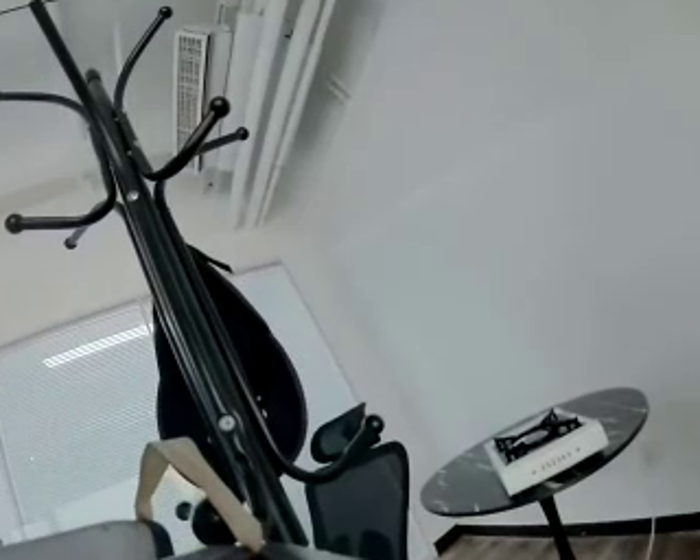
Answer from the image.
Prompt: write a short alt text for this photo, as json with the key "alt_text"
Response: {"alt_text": "a tilted view of a room with a black coat rack, an office chair and a small round table holding a white portable stove"}

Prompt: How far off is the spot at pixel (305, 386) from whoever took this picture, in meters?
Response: 2.01

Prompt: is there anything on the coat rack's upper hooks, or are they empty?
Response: the upper hooks look empty.

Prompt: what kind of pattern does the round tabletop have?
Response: it's dark with pale, marble-like veins.

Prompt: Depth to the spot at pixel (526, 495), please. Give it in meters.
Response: 0.67

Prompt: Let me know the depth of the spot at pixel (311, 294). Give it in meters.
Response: 2.45

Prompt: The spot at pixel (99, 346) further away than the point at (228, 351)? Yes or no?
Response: Yes

